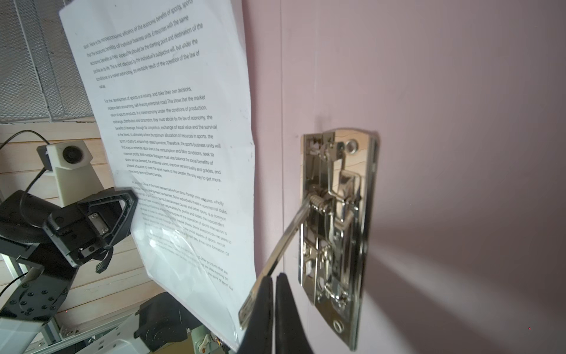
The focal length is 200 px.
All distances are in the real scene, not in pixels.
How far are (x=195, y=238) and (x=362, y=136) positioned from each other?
0.577 feet

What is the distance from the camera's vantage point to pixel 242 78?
11.5cm

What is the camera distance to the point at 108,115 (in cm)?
20.4

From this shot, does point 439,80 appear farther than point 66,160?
No

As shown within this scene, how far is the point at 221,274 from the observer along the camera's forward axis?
0.181 m

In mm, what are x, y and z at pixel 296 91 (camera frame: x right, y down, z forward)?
(14, -39, 100)

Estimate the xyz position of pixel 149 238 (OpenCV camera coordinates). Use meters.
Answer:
(-0.149, 0.076, 0.246)

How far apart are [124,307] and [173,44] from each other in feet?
2.884

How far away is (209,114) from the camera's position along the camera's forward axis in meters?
0.138

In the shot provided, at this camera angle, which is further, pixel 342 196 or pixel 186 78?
pixel 186 78

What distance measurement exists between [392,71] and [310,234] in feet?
0.243

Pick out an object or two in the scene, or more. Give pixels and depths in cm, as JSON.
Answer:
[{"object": "clip", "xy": [337, 183], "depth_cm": 8.7}]

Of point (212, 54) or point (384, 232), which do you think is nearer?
point (384, 232)

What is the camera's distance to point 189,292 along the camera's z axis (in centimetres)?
22.6

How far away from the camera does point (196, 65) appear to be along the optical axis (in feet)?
0.431

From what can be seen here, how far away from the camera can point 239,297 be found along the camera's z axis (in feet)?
0.562

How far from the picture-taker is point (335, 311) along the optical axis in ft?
0.326

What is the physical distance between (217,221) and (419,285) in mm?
136
